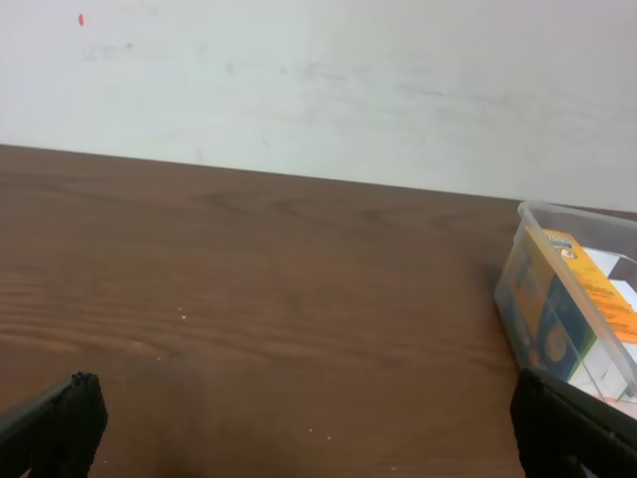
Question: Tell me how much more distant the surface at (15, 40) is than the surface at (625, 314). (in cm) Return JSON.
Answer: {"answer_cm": 18.9}

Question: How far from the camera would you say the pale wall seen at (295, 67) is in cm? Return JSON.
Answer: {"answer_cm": 53.7}

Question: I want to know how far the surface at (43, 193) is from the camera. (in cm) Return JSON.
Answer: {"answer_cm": 46.3}

